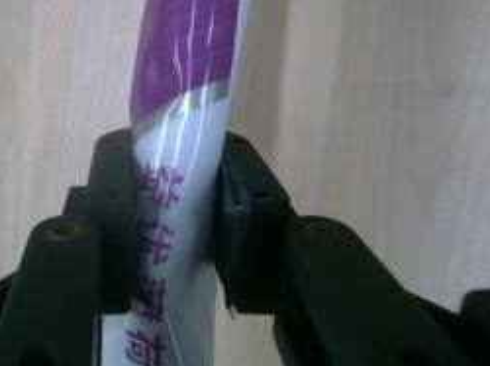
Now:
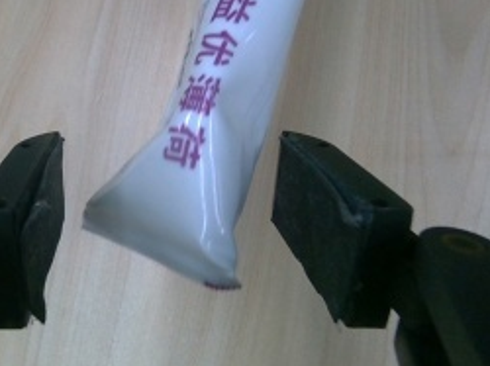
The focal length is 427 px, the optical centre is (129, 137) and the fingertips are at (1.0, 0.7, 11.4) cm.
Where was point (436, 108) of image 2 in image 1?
[430, 42]
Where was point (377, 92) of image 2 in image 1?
[364, 27]
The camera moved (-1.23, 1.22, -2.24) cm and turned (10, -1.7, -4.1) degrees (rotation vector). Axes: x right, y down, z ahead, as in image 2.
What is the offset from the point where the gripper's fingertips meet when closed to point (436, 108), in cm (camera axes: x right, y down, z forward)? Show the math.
In image 1: (430, 42)
Lens distortion: small
Corrected for the turn = (430, 42) rotated by (-10, 1.7, 4.1) degrees = (447, 139)
Disparity in y = 139 - 108 = 31 px
Pixels from centre = 139 - 137 = 2 px
Depth = (focal length * move down - pixels from centre * move ahead) / disparity = (427 * 1.22 - 2 * (-2.24)) / 31 = (520.94 - (-4.48)) / 31 = 525.42 / 31 = 16.9 cm
Right of the camera ~ 12.3 cm
Down from the camera ~ -1.2 cm
Offset = (right, down, depth) - fingertips = (12.3, -1.2, 16.9) - (1.0, 0.7, 11.4) = (11.3, -1.9, 5.5) cm
Is that point where the fingertips would close? no
